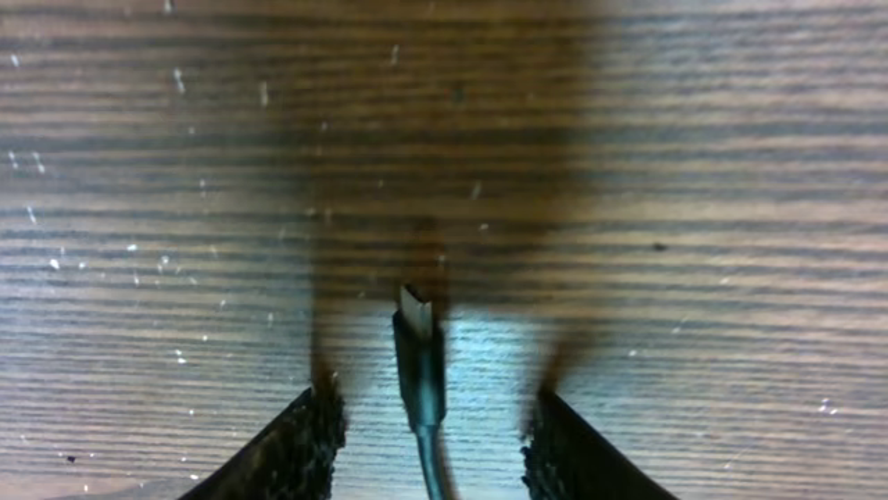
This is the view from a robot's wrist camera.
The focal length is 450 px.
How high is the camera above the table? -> 6.9 cm
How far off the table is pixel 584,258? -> 0.0 cm
